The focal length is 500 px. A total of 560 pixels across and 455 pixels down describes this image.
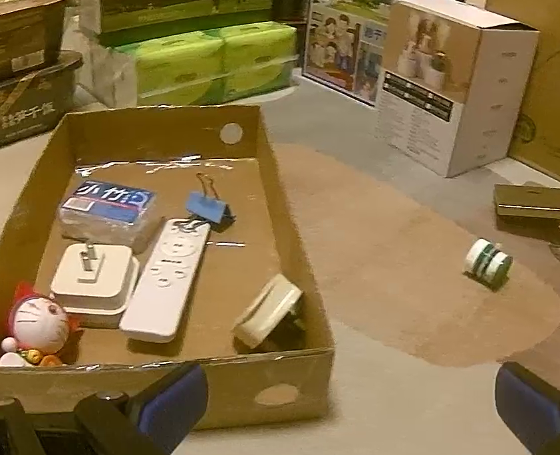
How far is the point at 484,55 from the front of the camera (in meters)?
0.470

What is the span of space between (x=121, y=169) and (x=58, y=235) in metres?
0.124

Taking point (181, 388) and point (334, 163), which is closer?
point (181, 388)

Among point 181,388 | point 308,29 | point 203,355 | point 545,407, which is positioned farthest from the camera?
point 308,29

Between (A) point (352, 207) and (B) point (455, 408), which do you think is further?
(A) point (352, 207)

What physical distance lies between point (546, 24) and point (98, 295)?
565mm

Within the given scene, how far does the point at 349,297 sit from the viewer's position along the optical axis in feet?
1.263

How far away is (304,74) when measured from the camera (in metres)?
0.799

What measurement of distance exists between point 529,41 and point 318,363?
0.474m

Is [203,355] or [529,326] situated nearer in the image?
[203,355]

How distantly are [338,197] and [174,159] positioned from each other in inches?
7.27

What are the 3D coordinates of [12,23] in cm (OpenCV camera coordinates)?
(-33.4, -24.6, 50.6)

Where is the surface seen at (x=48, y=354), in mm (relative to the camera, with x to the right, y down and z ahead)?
(-152, 79, 289)

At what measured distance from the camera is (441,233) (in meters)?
0.461

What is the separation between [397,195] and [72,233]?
32.6 cm

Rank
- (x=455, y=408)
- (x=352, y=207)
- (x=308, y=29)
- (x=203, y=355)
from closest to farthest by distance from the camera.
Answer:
(x=455, y=408) < (x=203, y=355) < (x=352, y=207) < (x=308, y=29)

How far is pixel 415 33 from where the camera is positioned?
51.9 centimetres

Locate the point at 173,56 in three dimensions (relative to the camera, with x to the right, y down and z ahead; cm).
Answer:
(-14.0, -21.6, 59.5)

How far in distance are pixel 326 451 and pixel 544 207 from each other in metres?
0.330

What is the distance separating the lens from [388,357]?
1.103 ft

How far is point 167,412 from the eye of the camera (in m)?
0.111

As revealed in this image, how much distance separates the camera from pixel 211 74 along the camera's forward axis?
2.121 feet

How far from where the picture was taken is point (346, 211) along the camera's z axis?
0.485 metres
